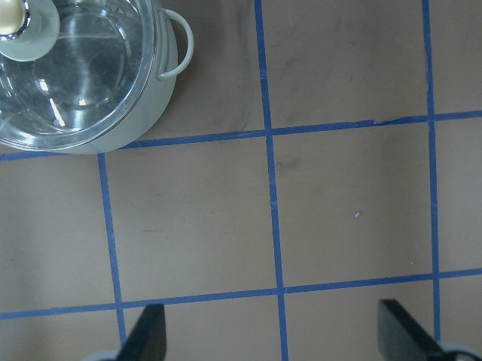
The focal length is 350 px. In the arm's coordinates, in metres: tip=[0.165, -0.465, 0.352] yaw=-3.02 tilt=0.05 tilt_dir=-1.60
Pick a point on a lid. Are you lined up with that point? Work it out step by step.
Lid: at (62, 98)
Going straight down, the gripper lands at: (250, 209)
Offset right in the picture ≈ -0.236 m
Offset up in the picture ≈ 0.155 m
Picture right, in the arm's axes = (cos(yaw), sin(yaw)) = (cos(-3.02), sin(-3.02)) = (-0.993, -0.121)
Picture up, in the arm's axes = (-sin(yaw), cos(yaw)) = (0.121, -0.993)
Move = offset right × picture right + offset up × picture up = -0.236 × (-0.993, -0.121) + 0.155 × (0.121, -0.993) = (0.253, -0.125) m
New position = tip + move = (0.165, -0.465) + (0.253, -0.125) = (0.418, -0.590) m
Distance to move = √(0.253² + (-0.125)²) = 0.282 m
Lined up (within 0.02 m)? 0.282 ≥ 0.02, so no
